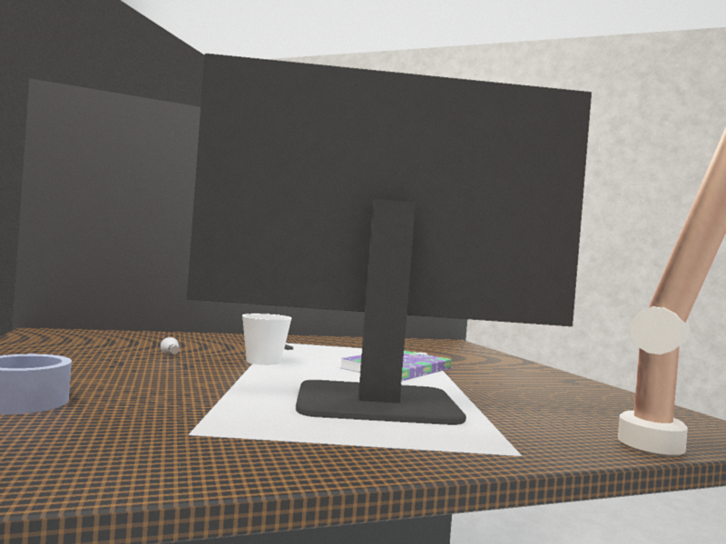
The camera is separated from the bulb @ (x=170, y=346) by 93.9 centimeters.
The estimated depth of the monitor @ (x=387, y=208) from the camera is 69.9 centimeters.
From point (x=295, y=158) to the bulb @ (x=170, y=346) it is 44.4 centimeters.
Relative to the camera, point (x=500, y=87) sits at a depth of 73.3 centimeters.
